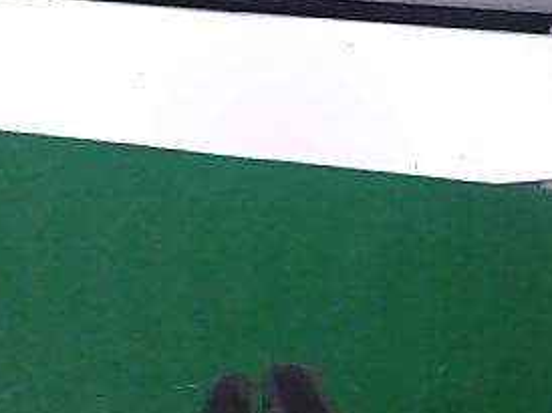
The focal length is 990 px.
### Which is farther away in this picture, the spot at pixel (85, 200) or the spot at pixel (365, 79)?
spot at pixel (365, 79)

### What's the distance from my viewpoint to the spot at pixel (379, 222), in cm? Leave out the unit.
35.6

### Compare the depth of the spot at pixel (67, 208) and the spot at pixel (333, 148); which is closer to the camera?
spot at pixel (67, 208)

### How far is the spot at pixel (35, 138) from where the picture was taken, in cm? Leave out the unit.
40.3

